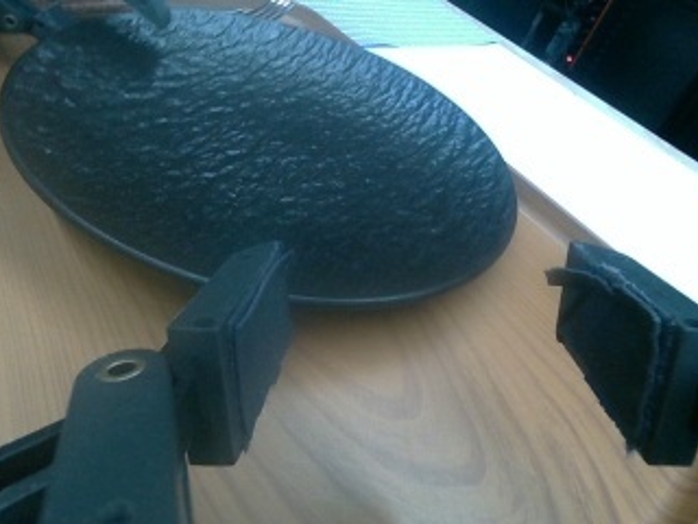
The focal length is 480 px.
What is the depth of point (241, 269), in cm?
8.7
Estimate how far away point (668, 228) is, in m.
0.305
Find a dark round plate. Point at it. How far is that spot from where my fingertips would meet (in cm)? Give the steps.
Where the fingertips would meet: at (425, 289), depth ≈ 11.2 cm
Dark round plate: at (169, 101), depth ≈ 20.0 cm
Forward = object depth − fingertip depth = 20.0 − 11.2 = 8.8 cm
Right of the fingertips ≈ -10.1 cm
Down from the fingertips ≈ -7.4 cm
Total distance = √(forward² + right² + down²) = √(8.8² + (-10.1)² + (-7.4)²) = 15.3 cm
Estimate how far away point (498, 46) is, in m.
0.464
